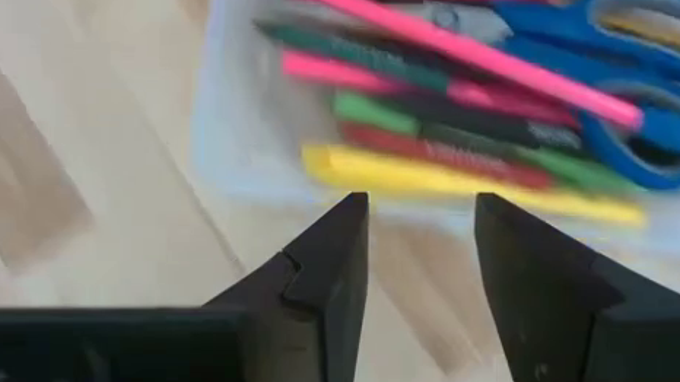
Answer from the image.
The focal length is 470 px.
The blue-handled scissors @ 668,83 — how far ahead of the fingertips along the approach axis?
0.068 m
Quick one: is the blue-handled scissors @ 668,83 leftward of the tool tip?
No
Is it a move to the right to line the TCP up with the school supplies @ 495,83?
Yes
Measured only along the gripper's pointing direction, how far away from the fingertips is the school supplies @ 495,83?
0.076 m
